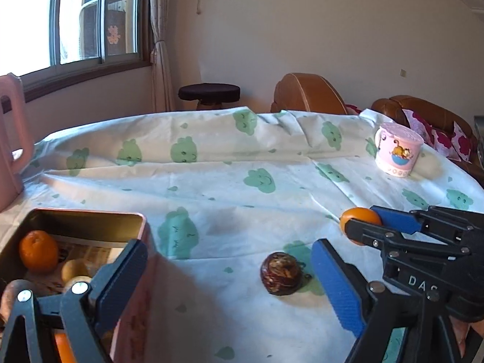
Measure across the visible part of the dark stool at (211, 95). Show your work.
Actual size: about 57.7 cm
Edge pixels: (178, 97), (240, 95)
Apparent size = sqrt((240 - 178)^2 + (97 - 95)^2) = 62 px
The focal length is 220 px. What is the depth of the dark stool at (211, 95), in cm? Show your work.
Depth = focal length * actual size / apparent size = 220 * 57.7 / 62 = 204.7 cm
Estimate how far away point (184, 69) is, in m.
2.307
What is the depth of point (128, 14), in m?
1.550
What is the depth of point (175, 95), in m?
2.338
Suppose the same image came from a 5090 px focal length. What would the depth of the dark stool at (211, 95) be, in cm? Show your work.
Depth = focal length * actual size / apparent size = 5090 * 57.7 / 62 = 4737.0 cm
